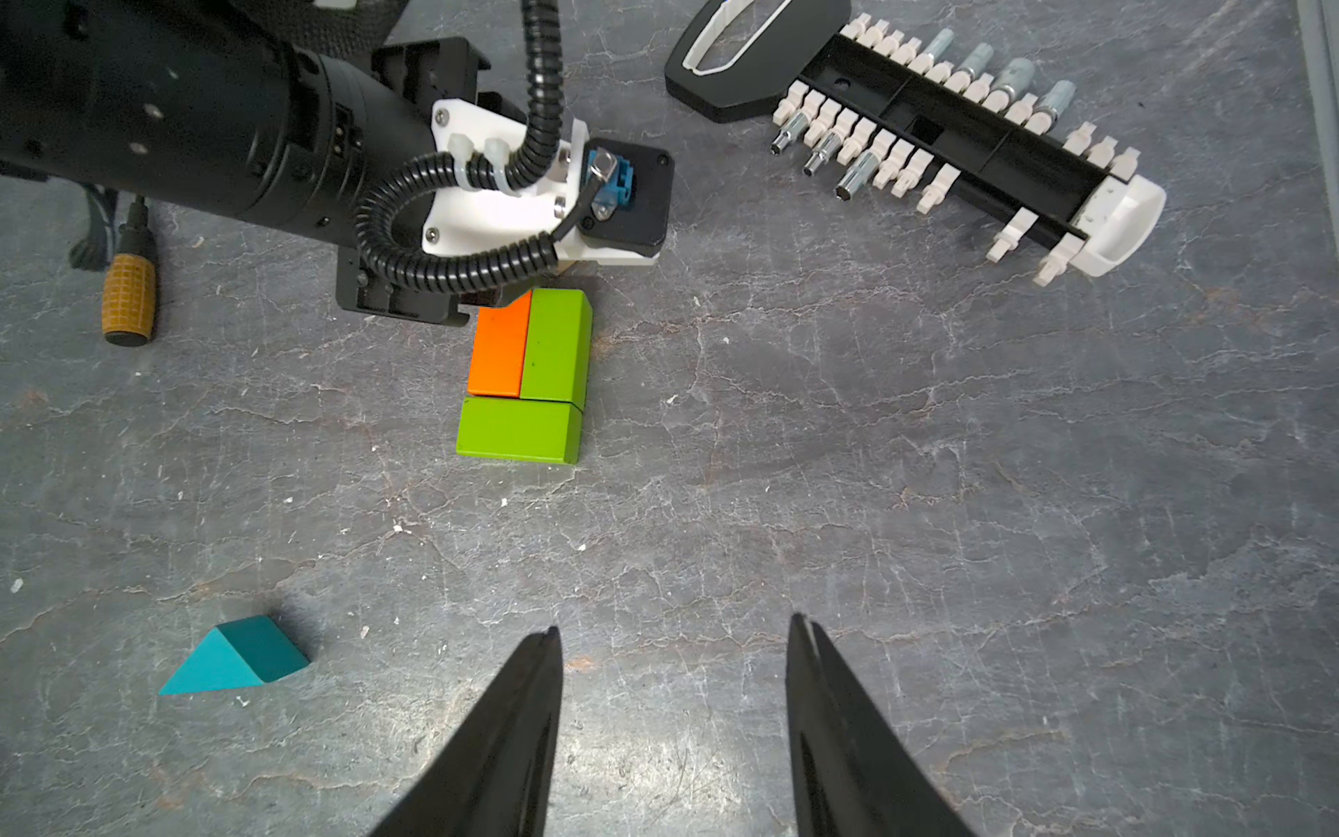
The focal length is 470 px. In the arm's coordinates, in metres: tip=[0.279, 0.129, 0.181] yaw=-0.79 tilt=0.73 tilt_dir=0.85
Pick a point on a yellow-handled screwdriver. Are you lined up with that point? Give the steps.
Yellow-handled screwdriver: pixel (132, 274)
Spot straight below the gripper: (689, 590)
Offset right in the image: about -0.361 m
Offset up in the image: about 0.177 m
Image right, in the arm's axes = (cos(yaw), sin(yaw)) = (cos(-0.79), sin(-0.79)) = (0.704, -0.710)
Image up, in the arm's axes = (-sin(yaw), cos(yaw)) = (0.710, 0.704)
Move = offset right * image right + offset up * image up = -0.361 * (0.704, -0.710) + 0.177 * (0.710, 0.704) = (-0.128, 0.381) m
Goal = tip + move = (0.279, 0.129) + (-0.128, 0.381) = (0.151, 0.510) m
Distance to move = sqrt((-0.128)^2 + 0.381^2) = 0.402 m
Lined up (within 0.02 m)? 0.402 >= 0.02, so no
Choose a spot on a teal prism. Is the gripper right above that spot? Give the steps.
Teal prism: pixel (244, 655)
Spot straight below the gripper: (689, 590)
Offset right in the image: about -0.229 m
Offset up in the image: about -0.031 m
Image right, in the arm's axes = (cos(yaw), sin(yaw)) = (cos(-0.79), sin(-0.79)) = (0.704, -0.710)
Image up, in the arm's axes = (-sin(yaw), cos(yaw)) = (0.710, 0.704)
Move = offset right * image right + offset up * image up = -0.229 * (0.704, -0.710) + (-0.031) * (0.710, 0.704) = (-0.183, 0.141) m
Goal = tip + move = (0.279, 0.129) + (-0.183, 0.141) = (0.096, 0.270) m
Distance to move = sqrt((-0.183)^2 + 0.141^2) = 0.231 m
Lined up (within 0.02 m)? 0.231 >= 0.02, so no
